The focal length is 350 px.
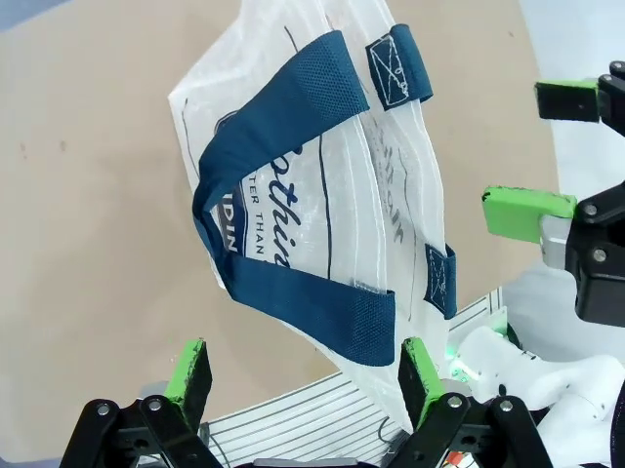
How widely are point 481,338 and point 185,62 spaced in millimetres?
754

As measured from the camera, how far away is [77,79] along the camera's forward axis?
320mm

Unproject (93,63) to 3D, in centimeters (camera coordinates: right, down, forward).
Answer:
(-27.5, -23.0, 32.2)

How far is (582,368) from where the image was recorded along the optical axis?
520 mm

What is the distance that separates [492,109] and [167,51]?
50.4 cm

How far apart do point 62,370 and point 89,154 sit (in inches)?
11.34

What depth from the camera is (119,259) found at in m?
0.380

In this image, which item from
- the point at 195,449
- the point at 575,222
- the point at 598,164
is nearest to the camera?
the point at 195,449

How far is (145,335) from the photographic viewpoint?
0.405 meters

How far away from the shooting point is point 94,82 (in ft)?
1.079

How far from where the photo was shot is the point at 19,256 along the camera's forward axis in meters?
0.330

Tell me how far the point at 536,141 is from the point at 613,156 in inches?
12.41

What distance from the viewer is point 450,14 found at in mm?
457

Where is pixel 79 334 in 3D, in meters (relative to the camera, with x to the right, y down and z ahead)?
(-0.310, 0.106, 0.374)

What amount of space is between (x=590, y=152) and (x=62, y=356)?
1.143 m

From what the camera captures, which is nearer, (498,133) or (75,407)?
(75,407)

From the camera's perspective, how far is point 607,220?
103 millimetres

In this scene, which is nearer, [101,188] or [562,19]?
[101,188]

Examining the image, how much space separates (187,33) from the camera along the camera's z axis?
1.151ft

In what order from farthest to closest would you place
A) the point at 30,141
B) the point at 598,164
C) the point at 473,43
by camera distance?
the point at 598,164
the point at 473,43
the point at 30,141

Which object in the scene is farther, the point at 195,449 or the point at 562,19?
the point at 562,19

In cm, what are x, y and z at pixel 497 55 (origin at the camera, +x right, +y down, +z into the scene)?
(31.6, -35.1, 50.2)

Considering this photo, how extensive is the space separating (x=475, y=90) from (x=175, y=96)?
451mm
